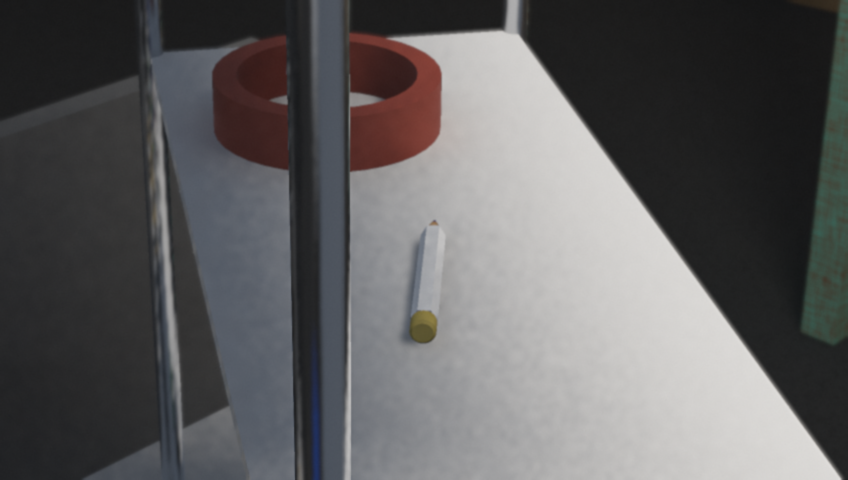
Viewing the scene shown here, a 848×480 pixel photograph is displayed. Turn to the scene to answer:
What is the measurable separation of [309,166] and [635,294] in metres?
0.325

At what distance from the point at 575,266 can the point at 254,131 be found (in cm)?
15.2

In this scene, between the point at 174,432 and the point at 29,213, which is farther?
the point at 29,213

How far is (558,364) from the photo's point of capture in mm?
627

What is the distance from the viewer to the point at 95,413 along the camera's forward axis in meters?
1.204

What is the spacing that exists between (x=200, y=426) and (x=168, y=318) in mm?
213

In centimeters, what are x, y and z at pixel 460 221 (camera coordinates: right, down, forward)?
(1.4, -0.7, 72.2)

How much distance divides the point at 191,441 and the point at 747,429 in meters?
0.579

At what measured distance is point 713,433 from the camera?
0.591m

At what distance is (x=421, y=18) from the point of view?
3.948 metres

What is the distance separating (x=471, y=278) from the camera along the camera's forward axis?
26.80 inches

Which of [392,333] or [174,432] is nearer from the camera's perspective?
[392,333]

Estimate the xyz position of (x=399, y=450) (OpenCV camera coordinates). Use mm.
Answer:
(-8, 65, 580)

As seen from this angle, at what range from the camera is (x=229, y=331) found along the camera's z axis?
0.644 metres

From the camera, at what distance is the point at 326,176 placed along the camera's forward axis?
36.5 centimetres

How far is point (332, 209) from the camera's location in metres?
0.368

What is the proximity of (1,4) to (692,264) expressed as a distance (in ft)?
5.725

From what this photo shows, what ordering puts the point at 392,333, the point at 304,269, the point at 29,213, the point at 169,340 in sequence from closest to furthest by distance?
the point at 304,269 → the point at 392,333 → the point at 169,340 → the point at 29,213

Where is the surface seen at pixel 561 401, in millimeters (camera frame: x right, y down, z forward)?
(44, 52, 607)

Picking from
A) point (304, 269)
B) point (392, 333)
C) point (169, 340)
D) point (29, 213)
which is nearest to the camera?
point (304, 269)

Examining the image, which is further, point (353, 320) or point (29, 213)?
point (29, 213)

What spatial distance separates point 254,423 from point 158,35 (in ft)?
1.054

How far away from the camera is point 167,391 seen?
3.118ft
